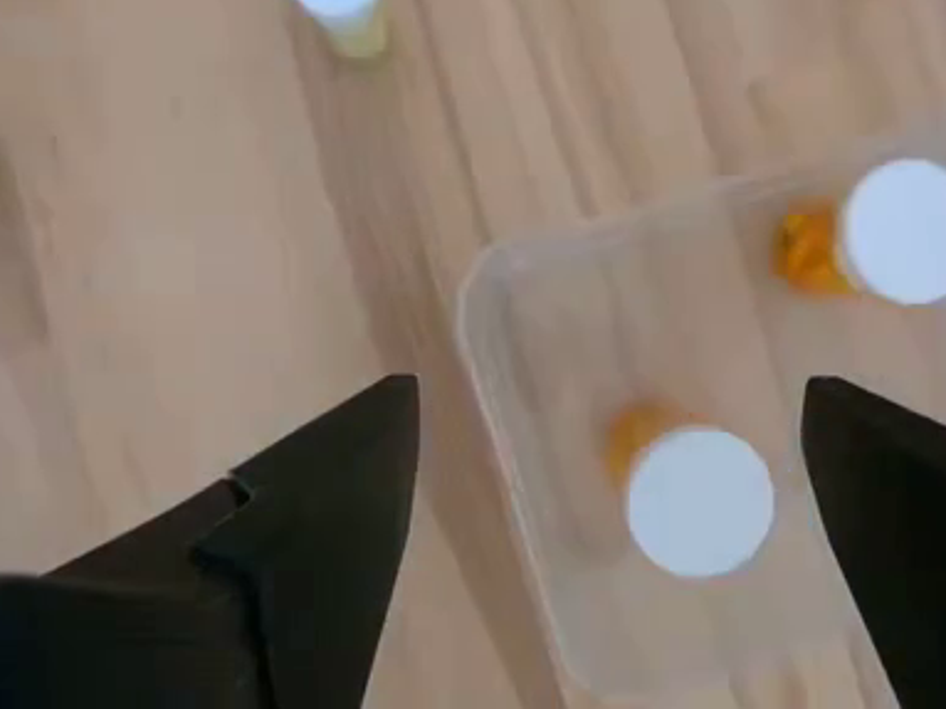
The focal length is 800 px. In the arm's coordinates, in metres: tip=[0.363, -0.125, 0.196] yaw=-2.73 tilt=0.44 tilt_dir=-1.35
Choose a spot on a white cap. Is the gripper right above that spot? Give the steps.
White cap: at (702, 495)
Where the gripper would land: (528, 357)
Gap right in the image: about 0.049 m
Gap up in the image: about -0.039 m
Image right, in the arm's axes = (cos(yaw), sin(yaw)) = (cos(-2.73), sin(-2.73)) = (-0.916, -0.400)
Image up, in the arm's axes = (-sin(yaw), cos(yaw)) = (0.400, -0.916)
Move = gap right * image right + gap up * image up = 0.049 * (-0.916, -0.400) + (-0.039) * (0.400, -0.916) = (-0.060, 0.016) m
New position = tip + move = (0.363, -0.125) + (-0.060, 0.016) = (0.303, -0.109) m
Distance to move = sqrt((-0.060)^2 + 0.016^2) = 0.062 m
Lined up (within 0.02 m)? 0.062 >= 0.02, so no
